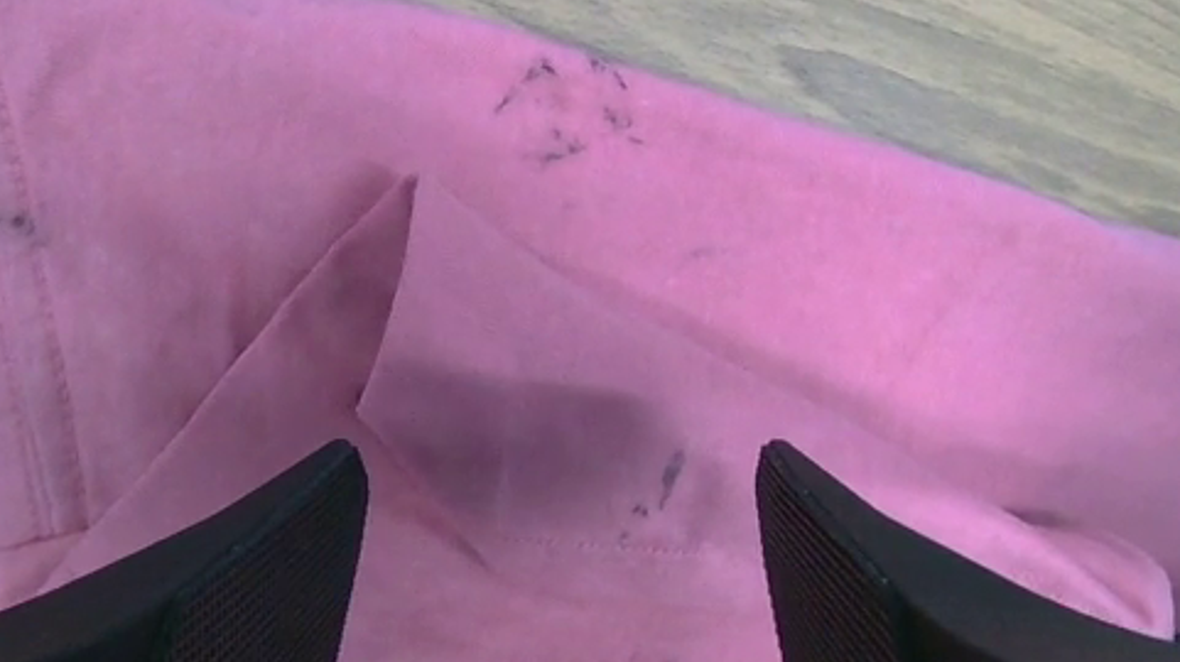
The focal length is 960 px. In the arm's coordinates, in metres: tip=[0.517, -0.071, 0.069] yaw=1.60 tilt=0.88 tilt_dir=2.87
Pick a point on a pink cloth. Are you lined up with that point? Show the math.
Pink cloth: at (172, 216)
Going straight down, the gripper lands at: (498, 419)
Gap right in the image ~ -0.057 m
Gap up in the image ~ 0.038 m
Image right, in the arm's axes = (cos(yaw), sin(yaw)) = (cos(1.60), sin(1.60)) = (-0.029, 1.000)
Image up, in the arm's axes = (-sin(yaw), cos(yaw)) = (-1.000, -0.029)
Move = gap right * image right + gap up * image up = -0.057 * (-0.029, 1.000) + 0.038 * (-1.000, -0.029) = (-0.036, -0.058) m
Target = tip + move = (0.517, -0.071) + (-0.036, -0.058) = (0.481, -0.129) m
Distance to move = sqrt((-0.036)**2 + (-0.058)**2) = 0.068 m
Lined up (within 0.02 m)? 0.068 >= 0.02, so no
